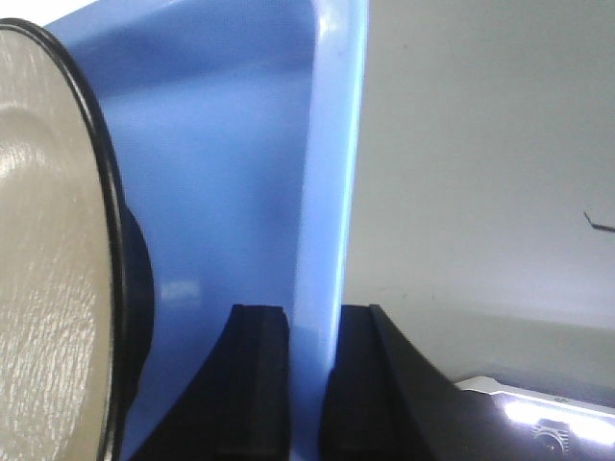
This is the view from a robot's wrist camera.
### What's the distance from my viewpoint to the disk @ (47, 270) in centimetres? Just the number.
20.7

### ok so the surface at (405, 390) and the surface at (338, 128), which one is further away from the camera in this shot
surface at (338, 128)

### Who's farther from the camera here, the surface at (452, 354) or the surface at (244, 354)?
surface at (452, 354)

